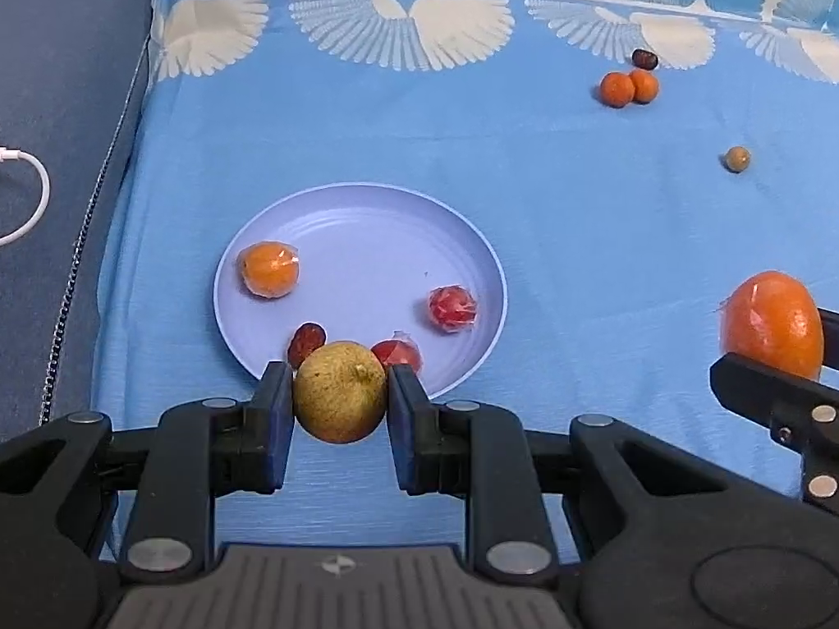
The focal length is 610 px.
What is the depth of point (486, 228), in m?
0.487
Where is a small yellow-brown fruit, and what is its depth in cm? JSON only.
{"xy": [341, 392], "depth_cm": 13.1}
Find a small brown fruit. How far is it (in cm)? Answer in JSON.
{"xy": [737, 159], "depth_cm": 52.4}
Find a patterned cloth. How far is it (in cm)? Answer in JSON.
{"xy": [526, 190], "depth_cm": 51.7}
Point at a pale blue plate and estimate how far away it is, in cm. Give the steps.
Position in the image: (362, 240)
Edge pixels: (217, 270), (508, 301)
Apparent size = √((508 - 217)² + (301 - 270)²) = 293 px
True size ≈ 20.5 cm
Depth = focal length × true size / apparent size = 610 × 20.5 / 293 = 42.7 cm
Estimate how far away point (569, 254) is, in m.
0.463
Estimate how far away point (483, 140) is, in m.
0.566
